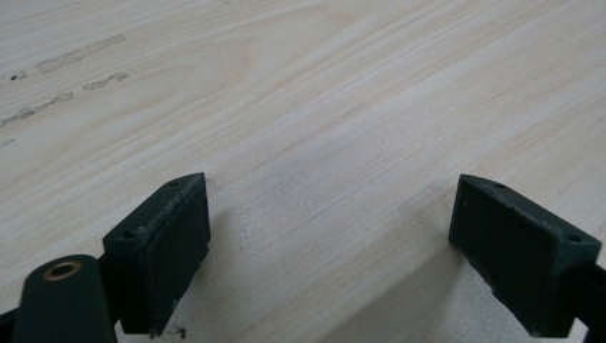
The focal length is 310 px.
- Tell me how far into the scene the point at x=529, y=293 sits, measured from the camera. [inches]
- Looks like 2.7 inches.
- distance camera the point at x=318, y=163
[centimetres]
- I'd estimate 12.3 centimetres.
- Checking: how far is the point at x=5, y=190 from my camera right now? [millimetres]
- 104 millimetres or so.
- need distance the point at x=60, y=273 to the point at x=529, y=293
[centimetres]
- The distance is about 9.7 centimetres.
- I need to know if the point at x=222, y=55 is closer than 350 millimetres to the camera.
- Yep
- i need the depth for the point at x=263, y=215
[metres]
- The camera is 0.113 metres from the point at x=263, y=215.
